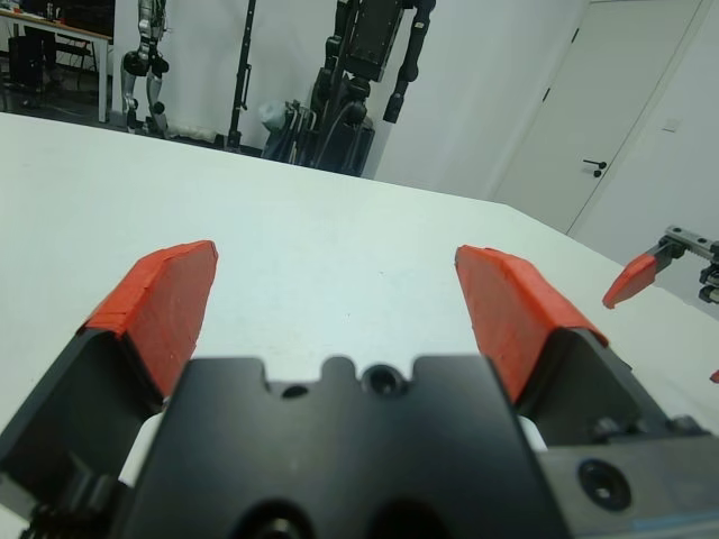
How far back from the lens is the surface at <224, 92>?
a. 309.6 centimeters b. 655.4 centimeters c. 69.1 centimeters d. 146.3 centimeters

a. 309.6 centimeters

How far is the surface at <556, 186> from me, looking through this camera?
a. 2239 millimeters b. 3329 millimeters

b. 3329 millimeters

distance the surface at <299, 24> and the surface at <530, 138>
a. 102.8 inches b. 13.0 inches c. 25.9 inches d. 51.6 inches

a. 102.8 inches

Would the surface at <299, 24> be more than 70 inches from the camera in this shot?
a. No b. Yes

b. Yes

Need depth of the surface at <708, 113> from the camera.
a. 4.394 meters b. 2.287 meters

b. 2.287 meters

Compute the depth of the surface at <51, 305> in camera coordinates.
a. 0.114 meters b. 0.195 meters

b. 0.195 meters

